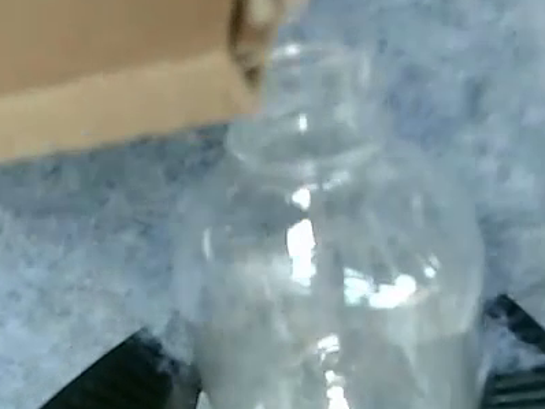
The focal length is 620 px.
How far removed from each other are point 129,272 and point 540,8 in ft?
0.264

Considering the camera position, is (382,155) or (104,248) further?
(104,248)

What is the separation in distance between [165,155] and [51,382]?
72 mm

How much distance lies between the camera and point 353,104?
3.52 inches

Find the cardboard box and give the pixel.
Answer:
(2, 17)

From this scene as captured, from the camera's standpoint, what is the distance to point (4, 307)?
0.127 metres

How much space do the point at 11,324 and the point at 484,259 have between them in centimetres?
9.6

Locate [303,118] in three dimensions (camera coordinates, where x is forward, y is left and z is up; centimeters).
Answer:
(9.0, -0.4, 1.2)

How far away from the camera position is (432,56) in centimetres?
8.7

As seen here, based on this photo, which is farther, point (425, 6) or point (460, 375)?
point (460, 375)

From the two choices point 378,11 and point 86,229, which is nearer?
point 378,11

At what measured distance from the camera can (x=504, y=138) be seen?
0.093m

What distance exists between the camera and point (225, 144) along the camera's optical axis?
0.311 feet

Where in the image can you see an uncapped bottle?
(345,305)

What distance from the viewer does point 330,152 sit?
92mm

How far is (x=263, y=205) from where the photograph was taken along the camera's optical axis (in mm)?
97

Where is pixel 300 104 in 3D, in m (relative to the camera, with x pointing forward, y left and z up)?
(0.089, -0.004, 0.014)

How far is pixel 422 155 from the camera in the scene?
0.094m

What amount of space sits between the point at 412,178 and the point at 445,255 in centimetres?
1.4
